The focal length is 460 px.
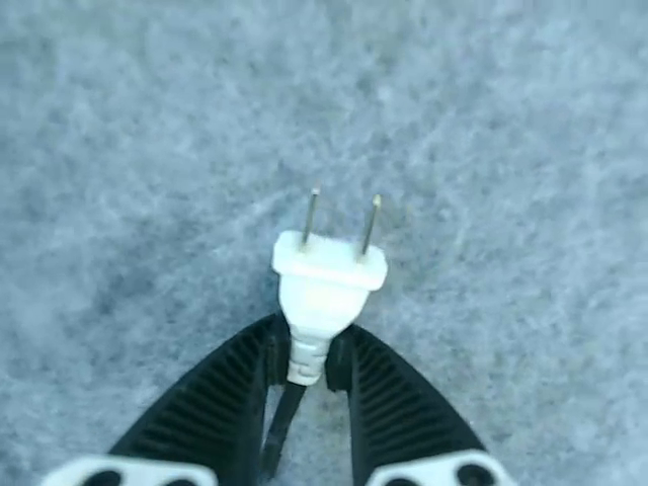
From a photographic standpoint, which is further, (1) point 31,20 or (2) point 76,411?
(2) point 76,411

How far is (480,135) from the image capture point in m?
0.11

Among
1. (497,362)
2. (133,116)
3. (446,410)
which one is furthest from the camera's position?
(497,362)

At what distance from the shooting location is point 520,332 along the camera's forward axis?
5.41 inches

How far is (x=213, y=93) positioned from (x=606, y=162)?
0.10 meters

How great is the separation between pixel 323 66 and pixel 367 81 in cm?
1.1

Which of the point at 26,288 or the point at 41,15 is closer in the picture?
the point at 41,15

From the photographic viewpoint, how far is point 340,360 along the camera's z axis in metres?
0.11

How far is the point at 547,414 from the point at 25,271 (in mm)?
166

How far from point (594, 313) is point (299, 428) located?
3.87 inches

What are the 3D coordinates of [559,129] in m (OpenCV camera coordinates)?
(0.055, -0.028, 0.113)

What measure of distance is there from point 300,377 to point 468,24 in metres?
0.10

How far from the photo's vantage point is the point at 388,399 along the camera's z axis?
0.314ft

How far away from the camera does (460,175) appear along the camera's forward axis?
0.12 metres

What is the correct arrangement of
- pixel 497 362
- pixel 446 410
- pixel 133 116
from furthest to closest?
pixel 497 362 → pixel 133 116 → pixel 446 410

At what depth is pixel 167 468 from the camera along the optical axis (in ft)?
0.25

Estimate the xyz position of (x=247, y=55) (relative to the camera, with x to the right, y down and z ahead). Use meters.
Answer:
(-0.021, -0.044, 0.107)

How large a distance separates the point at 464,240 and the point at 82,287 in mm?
110

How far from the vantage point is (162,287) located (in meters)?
0.13

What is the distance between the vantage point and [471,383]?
14.5 cm

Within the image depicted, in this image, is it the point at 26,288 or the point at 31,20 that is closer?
the point at 31,20

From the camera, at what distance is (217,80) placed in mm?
110

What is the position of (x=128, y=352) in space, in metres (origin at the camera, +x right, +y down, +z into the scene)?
(-0.065, 0.034, 0.142)
